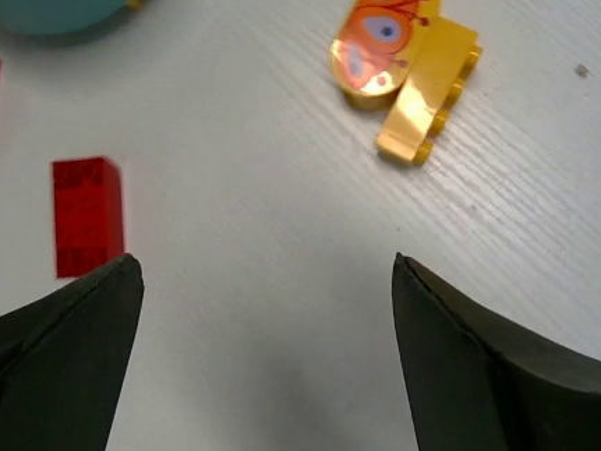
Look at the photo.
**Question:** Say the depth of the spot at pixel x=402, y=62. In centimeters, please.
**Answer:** Relative to the camera, the spot at pixel x=402, y=62 sits at a depth of 24.1 cm.

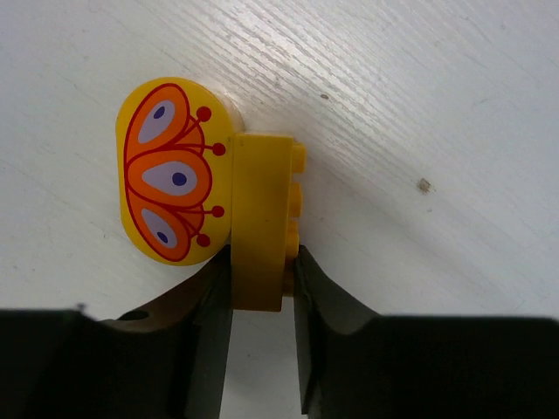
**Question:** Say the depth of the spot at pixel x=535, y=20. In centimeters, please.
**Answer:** Relative to the camera, the spot at pixel x=535, y=20 sits at a depth of 12.5 cm.

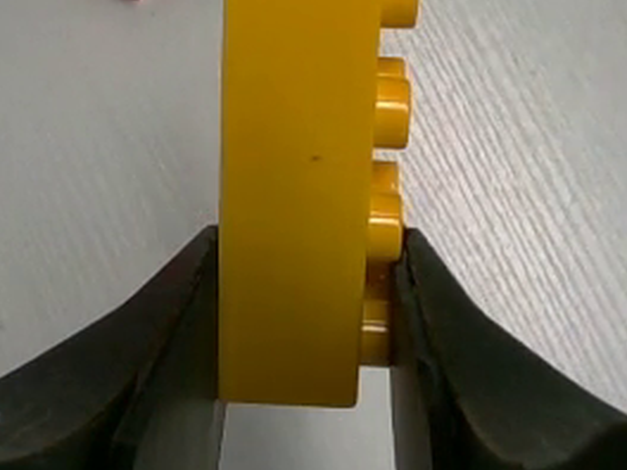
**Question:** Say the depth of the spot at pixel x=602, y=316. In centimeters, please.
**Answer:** Relative to the camera, the spot at pixel x=602, y=316 sits at a depth of 32.3 cm.

